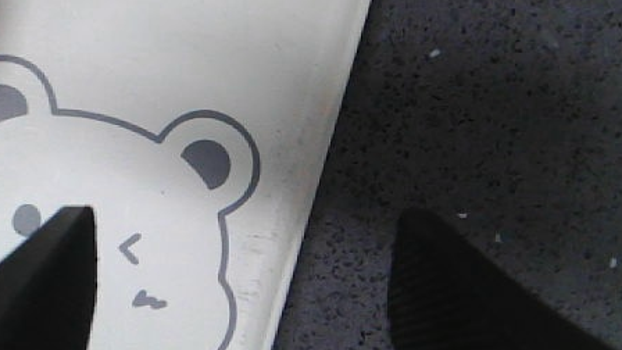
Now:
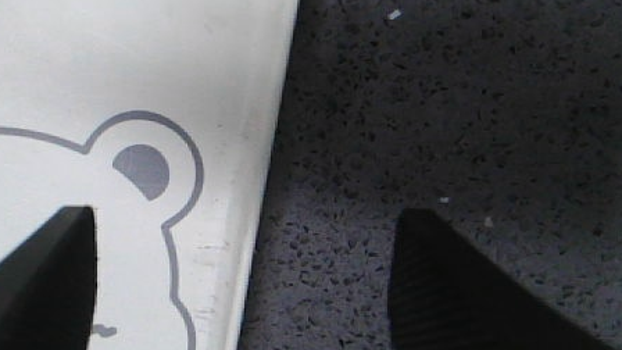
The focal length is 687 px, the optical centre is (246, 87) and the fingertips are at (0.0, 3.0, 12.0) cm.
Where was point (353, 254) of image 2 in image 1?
[380, 256]
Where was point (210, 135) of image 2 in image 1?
[269, 138]
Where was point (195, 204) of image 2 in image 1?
[249, 197]
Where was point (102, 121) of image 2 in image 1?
[177, 116]
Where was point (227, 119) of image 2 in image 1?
[285, 126]
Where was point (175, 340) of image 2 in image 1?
[218, 318]
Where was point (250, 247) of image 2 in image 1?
[299, 239]
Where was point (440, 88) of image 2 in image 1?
[467, 119]
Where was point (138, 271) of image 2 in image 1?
[192, 252]
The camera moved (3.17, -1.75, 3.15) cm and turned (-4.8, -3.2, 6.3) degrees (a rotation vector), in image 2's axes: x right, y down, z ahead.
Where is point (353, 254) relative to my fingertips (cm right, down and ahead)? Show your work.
Same point in image 1: (380, 256)
Lens distortion: small
Without the rotation = (380, 256) rotated by (4.8, 3.2, -6.3) degrees = (432, 180)
Disparity in x = 432 - 353 = 79 px
Pixels from centre = 432 - 246 = 186 px
Depth = (focal length * move right - pixels from centre * move ahead) / disparity = (687 * 3.17 - 186 * 3.15) / 79 = (2177.79 - 585.9) / 79 = 1591.89 / 79 = 20.2 cm
Right of the camera = (x - centre x) * depth / focal length = (353 - 246) * 20.2 / 687 = 3.1 cm
Down from the camera = (y - centre y) * depth / focal length = (254 - 87) * 20.2 / 687 = 4.9 cm
Offset = (right, down, depth) - fingertips = (3.1, 4.9, 20.2) - (0.0, 3.0, 12.0) = (3.1, 1.9, 8.2) cm
Between the fingers? no
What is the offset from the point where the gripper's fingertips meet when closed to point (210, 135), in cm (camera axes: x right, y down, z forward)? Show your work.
Same point in image 1: (269, 138)
Lens distortion: small
Without the rotation = (269, 138) rotated by (4.8, 3.2, -6.3) degrees = (310, 76)
Disparity in x = 310 - 210 = 100 px
Pixels from centre = 310 - 246 = 64 px
Depth = (focal length * move right - pixels from centre * move ahead) / disparity = (687 * 3.17 - 64 * 3.15) / 100 = (2177.79 - 201.6) / 100 = 1976.19 / 100 = 19.8 cm
Right of the camera = (x - centre x) * depth / focal length = (210 - 246) * 19.8 / 687 = -1.0 cm
Down from the camera = (y - centre y) * depth / focal length = (135 - 87) * 19.8 / 687 = 1.4 cm
Offset = (right, down, depth) - fingertips = (-1.0, 1.4, 19.8) - (0.0, 3.0, 12.0) = (-1.0, -1.6, 7.8) cm
Between the fingers? no
